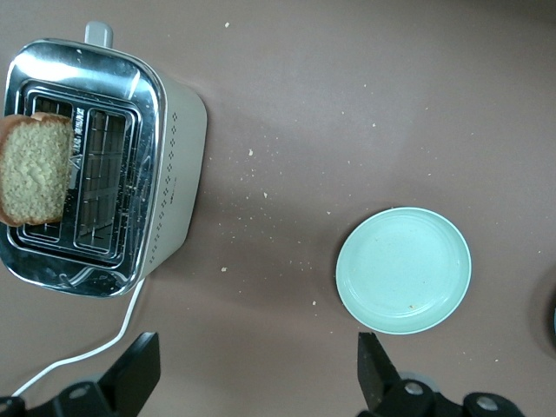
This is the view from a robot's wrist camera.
Panning which way, right or left, would bring the toaster through the centre of the view before it exits?
[1] left
[2] right
=> 1
Suppose the image is cut down the middle and the two halves trade places. Would the toaster then sit in the left-hand half?
[1] no
[2] yes
=> 1
